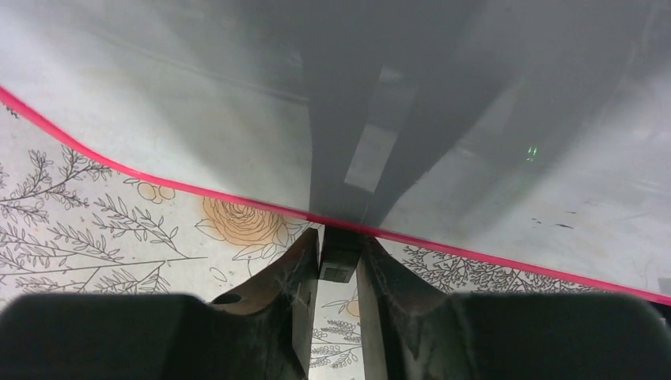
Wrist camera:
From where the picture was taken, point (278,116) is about 93mm away.
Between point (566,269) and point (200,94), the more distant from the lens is point (566,269).
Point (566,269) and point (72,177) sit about 235mm from each other.
